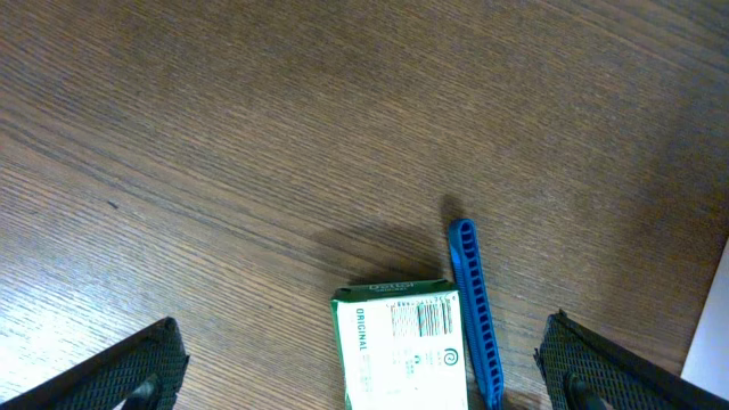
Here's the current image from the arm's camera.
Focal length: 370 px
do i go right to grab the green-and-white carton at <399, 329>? yes
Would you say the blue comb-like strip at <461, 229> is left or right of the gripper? right
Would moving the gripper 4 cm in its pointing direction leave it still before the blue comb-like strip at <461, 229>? yes
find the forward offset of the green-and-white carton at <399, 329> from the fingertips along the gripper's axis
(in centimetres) 4.5 cm
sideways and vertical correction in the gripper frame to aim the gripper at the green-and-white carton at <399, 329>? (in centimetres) 1.5 cm right, 4.2 cm down
